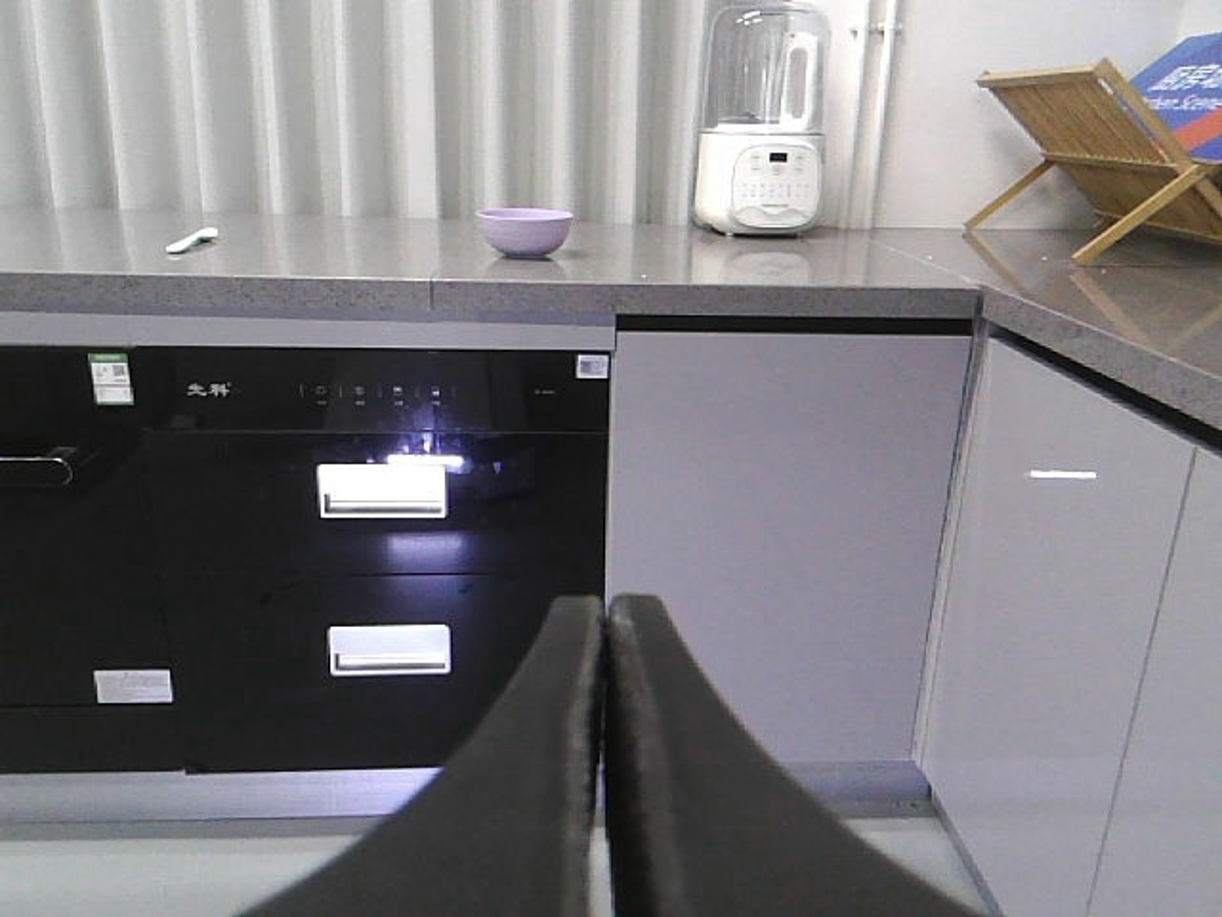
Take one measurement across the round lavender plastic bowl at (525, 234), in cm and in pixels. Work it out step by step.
Actual size ≈ 11.8 cm
Edge pixels: (482, 234), (568, 234)
Size in pixels = 568 - 482 = 86 px
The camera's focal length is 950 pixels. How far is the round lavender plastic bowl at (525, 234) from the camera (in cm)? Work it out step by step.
Distance = focal length · actual size / size in pixels = 950 · 11.8 / 86 = 130.3 cm
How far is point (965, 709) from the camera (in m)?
1.258
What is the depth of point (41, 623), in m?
1.279
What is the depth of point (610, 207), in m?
1.798
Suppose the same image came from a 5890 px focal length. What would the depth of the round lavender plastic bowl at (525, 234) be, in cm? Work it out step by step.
Distance = focal length · actual size / size in pixels = 5890 · 11.8 / 86 = 808.2 cm
